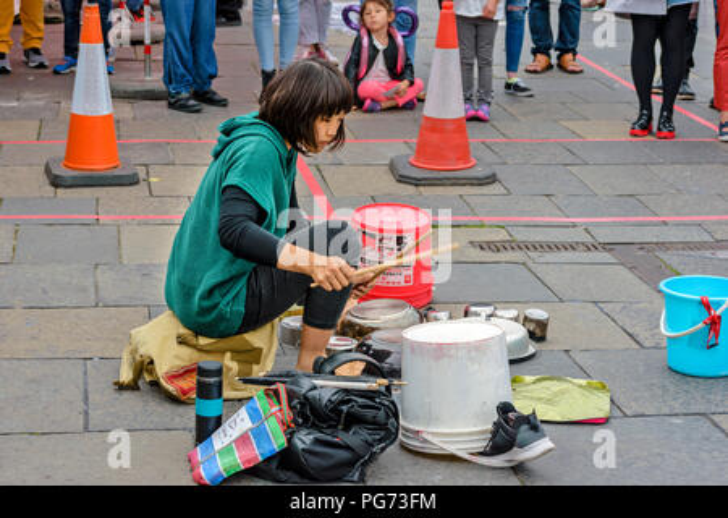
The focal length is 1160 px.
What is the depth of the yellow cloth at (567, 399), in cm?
402.0
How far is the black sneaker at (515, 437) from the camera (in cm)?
349.4
